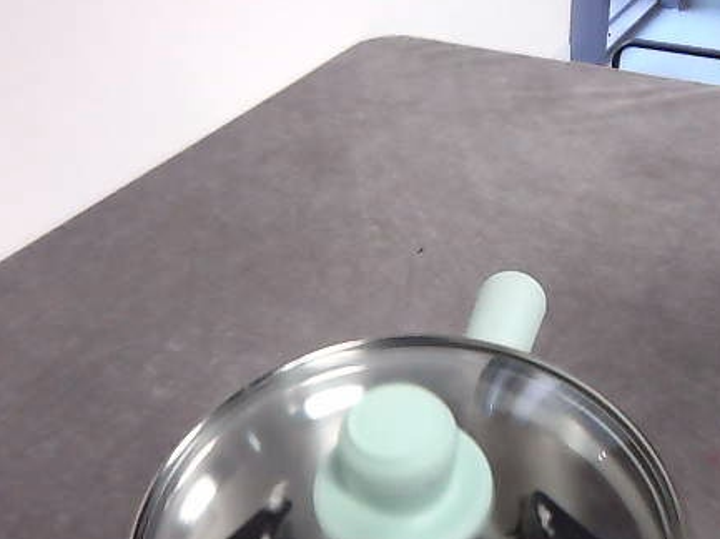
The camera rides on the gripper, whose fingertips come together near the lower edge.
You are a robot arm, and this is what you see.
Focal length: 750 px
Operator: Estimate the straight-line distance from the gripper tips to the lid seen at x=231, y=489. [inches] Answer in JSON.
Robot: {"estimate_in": 5.6}
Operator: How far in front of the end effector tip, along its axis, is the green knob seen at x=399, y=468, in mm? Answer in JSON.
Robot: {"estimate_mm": 59}
